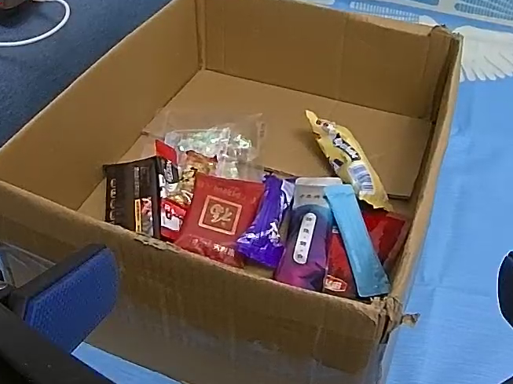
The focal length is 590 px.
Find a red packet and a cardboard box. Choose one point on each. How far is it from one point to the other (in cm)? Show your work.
Red packet: at (225, 206), depth ≈ 44.1 cm
Cardboard box: at (264, 344), depth ≈ 31.5 cm
Difference across the image ≈ 7.1 cm
Depth difference = 44.1 - 31.5 = 12.6 cm
Total distance = √(difference across the image² + depth difference²) = √(7.1² + 12.6²) = 14.5 cm
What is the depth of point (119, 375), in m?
0.364
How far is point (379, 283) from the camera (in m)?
0.400
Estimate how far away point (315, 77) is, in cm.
60.9
